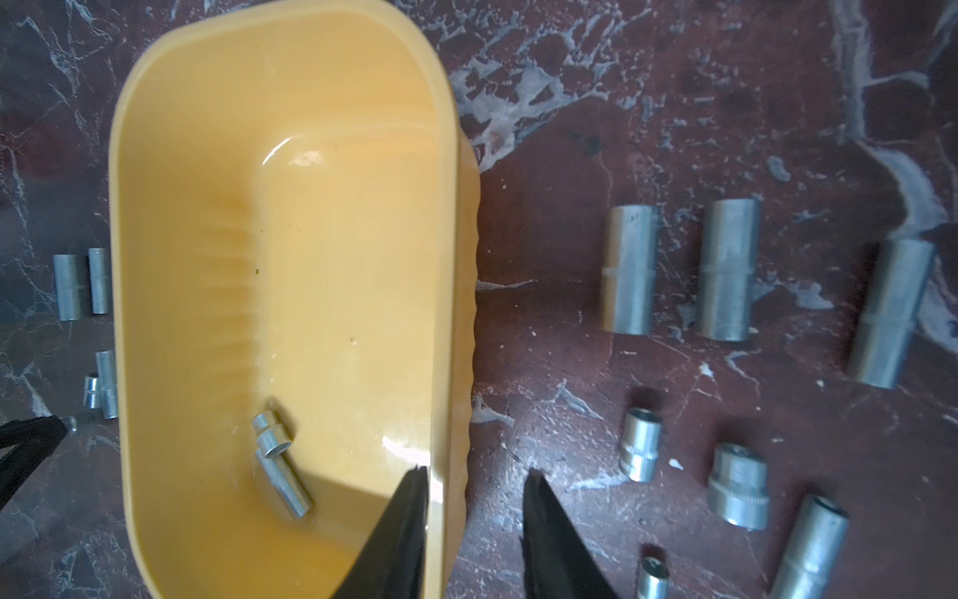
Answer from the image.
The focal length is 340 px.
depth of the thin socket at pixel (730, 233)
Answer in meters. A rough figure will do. About 0.12 meters
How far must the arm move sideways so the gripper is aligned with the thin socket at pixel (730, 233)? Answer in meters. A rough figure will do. 0.09 meters right
